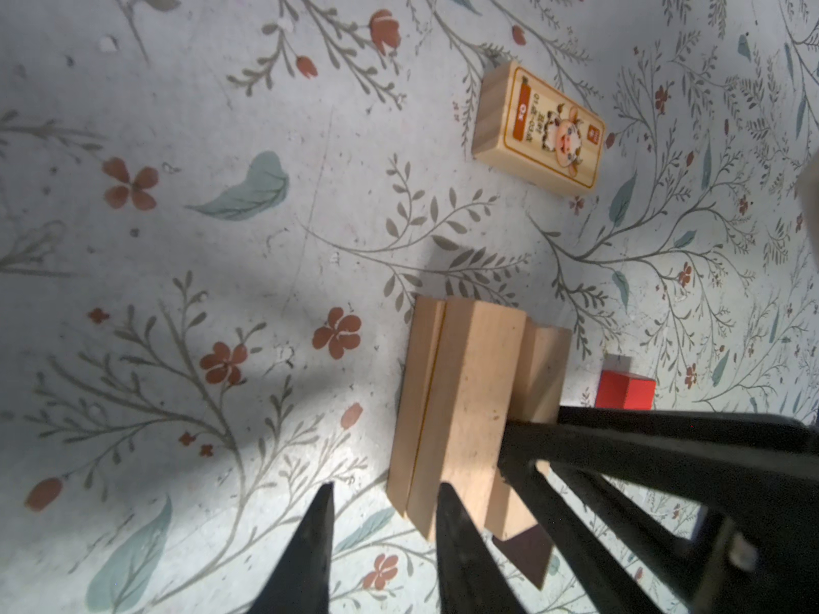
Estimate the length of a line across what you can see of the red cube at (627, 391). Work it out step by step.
Actual span ≈ 3.3 cm
Endpoints: (598, 388), (654, 394)
Span in the image = √((654 - 598)² + (394 - 388)²) = 56 px
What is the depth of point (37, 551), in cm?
8.7
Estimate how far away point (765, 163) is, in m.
0.266
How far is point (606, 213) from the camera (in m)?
0.180
